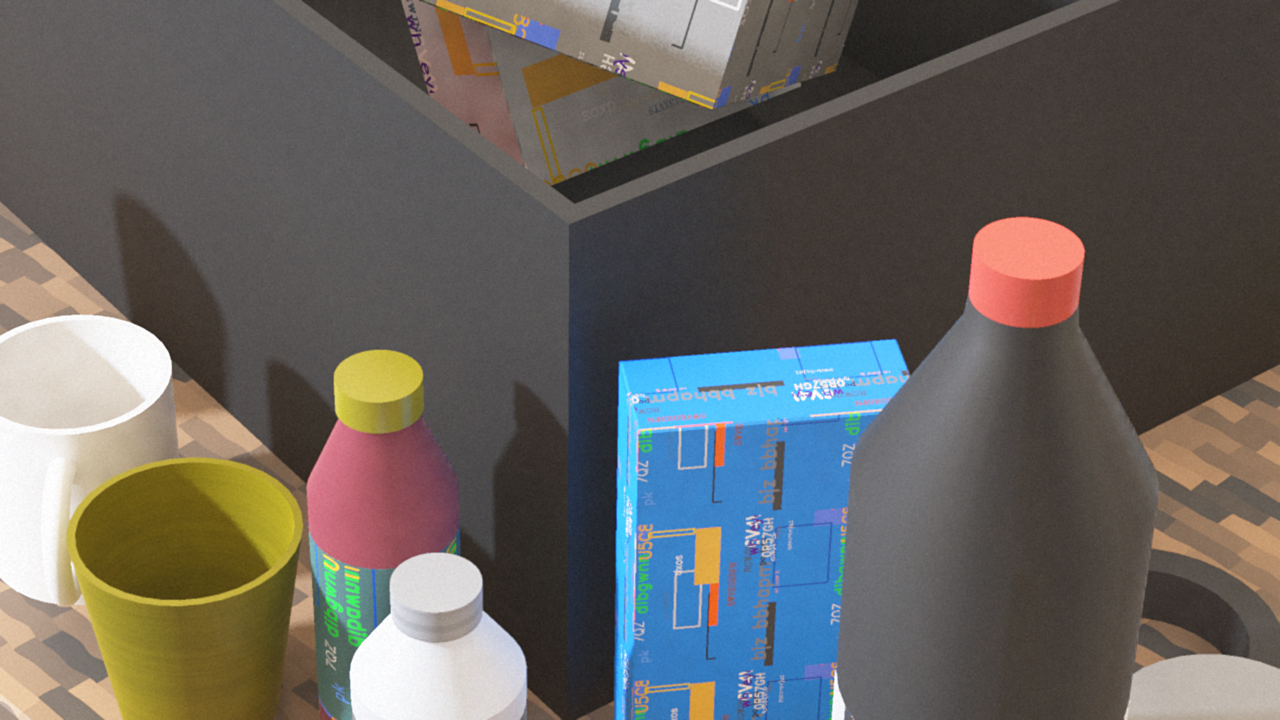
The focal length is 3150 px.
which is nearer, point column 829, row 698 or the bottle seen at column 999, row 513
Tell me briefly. The bottle seen at column 999, row 513.
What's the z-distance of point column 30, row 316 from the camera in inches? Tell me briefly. Somewhere near 53.4 inches.
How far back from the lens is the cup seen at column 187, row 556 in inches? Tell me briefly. I'd say 45.7 inches.
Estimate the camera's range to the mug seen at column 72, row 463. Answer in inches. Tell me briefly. I'd say 45.8 inches.
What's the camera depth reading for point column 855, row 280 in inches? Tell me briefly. Point column 855, row 280 sits about 44.6 inches away.
